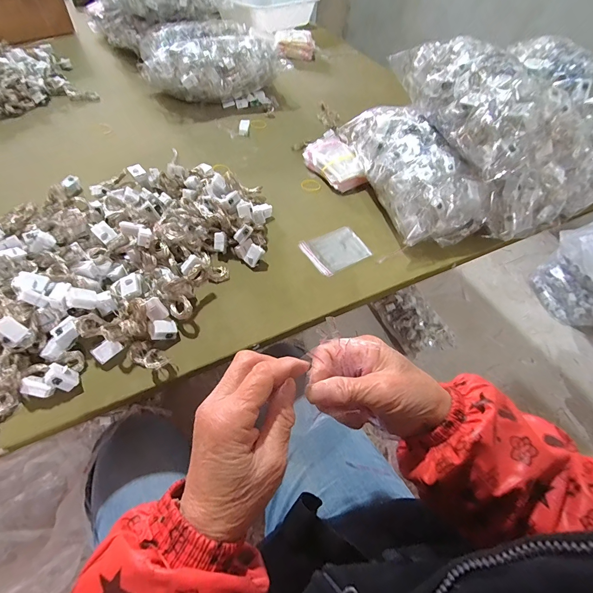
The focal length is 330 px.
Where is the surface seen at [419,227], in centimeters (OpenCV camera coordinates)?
(17.5, -9.8, 46.7)

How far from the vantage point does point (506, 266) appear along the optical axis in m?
1.318

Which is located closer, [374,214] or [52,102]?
[374,214]

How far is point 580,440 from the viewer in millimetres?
907

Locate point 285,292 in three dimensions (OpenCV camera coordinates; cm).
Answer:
(-1.5, -0.6, 43.3)

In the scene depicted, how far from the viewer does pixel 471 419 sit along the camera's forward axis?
0.797 feet

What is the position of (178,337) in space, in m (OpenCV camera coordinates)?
(-0.137, 0.048, 0.380)

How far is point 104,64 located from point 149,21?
16.1cm

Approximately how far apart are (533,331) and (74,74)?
1534mm

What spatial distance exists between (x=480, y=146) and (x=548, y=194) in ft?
0.520

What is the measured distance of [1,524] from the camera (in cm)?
71.2

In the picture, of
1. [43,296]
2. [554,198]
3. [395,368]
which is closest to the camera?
[395,368]

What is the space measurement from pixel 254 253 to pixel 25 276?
10.09 inches

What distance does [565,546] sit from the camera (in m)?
0.153

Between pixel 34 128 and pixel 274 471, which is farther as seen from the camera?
pixel 34 128

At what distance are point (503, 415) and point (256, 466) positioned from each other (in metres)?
0.194

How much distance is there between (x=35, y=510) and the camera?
2.387 ft

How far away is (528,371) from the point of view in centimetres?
102.2

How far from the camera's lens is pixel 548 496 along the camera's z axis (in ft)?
0.805

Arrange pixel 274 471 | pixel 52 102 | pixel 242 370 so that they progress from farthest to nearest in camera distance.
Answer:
pixel 52 102 → pixel 242 370 → pixel 274 471

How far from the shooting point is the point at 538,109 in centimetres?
39.1

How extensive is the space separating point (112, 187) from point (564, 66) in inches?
28.19

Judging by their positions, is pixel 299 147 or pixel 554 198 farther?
pixel 299 147
